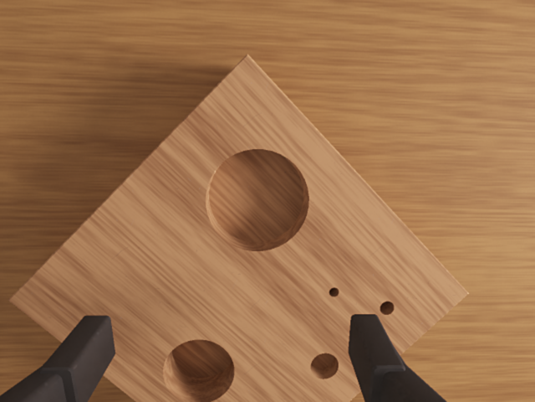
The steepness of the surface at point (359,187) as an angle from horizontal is 0 degrees.
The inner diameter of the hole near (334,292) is 4 mm.
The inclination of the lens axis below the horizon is 80 degrees.
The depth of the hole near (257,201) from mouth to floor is 13 mm.
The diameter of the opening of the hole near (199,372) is 29 mm.
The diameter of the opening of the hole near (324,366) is 12 mm.
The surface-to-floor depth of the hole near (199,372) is 17 mm.
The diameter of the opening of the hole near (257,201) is 40 mm.
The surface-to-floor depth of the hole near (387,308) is 7 mm.
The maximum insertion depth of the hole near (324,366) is 7 mm.
